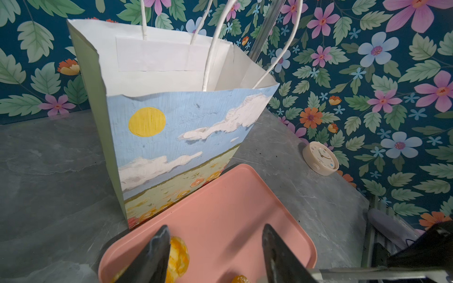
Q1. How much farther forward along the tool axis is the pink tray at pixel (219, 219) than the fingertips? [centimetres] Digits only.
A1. 18.0

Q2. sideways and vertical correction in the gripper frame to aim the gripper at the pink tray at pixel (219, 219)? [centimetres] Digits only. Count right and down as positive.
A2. 0.8, 21.0

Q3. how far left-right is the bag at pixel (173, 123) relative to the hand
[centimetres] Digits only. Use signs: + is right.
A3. -3.9

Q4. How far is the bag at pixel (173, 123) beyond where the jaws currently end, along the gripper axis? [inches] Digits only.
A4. 3.2

